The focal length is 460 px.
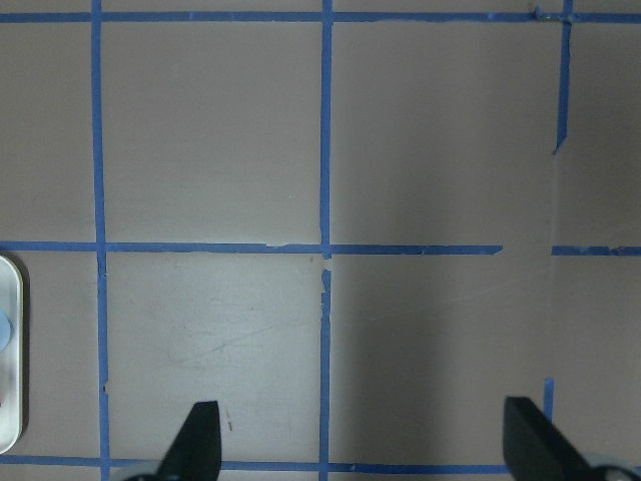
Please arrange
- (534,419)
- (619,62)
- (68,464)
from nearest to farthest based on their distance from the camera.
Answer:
(534,419) < (619,62) < (68,464)

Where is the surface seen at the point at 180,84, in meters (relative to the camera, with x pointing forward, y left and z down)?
(0.481, 0.147, -0.163)

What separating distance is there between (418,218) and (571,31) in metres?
0.244

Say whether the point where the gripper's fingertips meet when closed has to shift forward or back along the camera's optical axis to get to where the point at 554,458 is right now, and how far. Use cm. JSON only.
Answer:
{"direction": "back", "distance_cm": 4.9}

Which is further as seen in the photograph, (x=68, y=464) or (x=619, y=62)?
(x=68, y=464)

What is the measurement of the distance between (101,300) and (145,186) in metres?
0.131

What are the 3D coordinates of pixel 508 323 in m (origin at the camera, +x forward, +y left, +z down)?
(0.491, -0.195, 0.085)

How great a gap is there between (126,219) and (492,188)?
1.261 feet

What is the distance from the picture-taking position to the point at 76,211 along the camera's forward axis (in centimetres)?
49.1

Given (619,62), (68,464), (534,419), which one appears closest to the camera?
(534,419)

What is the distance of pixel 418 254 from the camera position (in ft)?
1.601

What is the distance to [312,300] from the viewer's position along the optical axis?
1.618ft

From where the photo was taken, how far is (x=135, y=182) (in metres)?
0.488

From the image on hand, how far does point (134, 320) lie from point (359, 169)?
0.288 meters

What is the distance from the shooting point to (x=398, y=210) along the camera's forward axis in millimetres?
485

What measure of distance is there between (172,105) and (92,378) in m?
0.305

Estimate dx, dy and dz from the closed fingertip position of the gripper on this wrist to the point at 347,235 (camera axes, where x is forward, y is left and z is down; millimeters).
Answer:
(328, -13, -64)

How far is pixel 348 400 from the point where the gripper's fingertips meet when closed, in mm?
357

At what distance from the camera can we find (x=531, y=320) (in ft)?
1.608

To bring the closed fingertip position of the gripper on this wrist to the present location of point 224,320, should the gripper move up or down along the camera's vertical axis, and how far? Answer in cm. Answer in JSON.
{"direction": "down", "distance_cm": 2.6}

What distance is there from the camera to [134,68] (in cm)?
48.1

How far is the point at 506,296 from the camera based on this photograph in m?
0.489

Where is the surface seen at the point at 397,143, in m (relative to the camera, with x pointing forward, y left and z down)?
(0.481, -0.076, -0.102)

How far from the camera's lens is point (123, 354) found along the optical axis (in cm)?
50.1

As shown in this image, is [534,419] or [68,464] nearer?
[534,419]

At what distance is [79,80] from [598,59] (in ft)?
1.752
